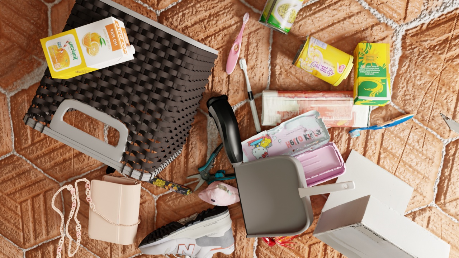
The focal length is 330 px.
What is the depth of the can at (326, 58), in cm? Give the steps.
Edges: (298, 49), (348, 74)
Real size ≈ 11.2 cm
Size in pixels = sqrt((348 - 298)^2 + (74 - 49)^2) = 56 px
Distance = focal length * real size / size in pixels = 330 * 11.2 / 56 = 66.0 cm
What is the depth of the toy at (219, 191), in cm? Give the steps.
Edges: (205, 188), (238, 201)
Real size ≈ 8.4 cm
Size in pixels = sqrt((238 - 205)^2 + (201 - 188)^2) = 35 px
Distance = focal length * real size / size in pixels = 330 * 8.4 / 35 = 79.2 cm
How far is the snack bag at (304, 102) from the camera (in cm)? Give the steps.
Edges: (262, 109), (370, 109)
Real size ≈ 23.0 cm
Size in pixels = 370 - 262 = 108 px
Distance = focal length * real size / size in pixels = 330 * 23.0 / 108 = 70.3 cm
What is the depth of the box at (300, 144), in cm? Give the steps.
Edges: (243, 162), (324, 125)
Real size ≈ 19.4 cm
Size in pixels = sqrt((324 - 243)^2 + (162 - 125)^2) = 89 px
Distance = focal length * real size / size in pixels = 330 * 19.4 / 89 = 71.9 cm
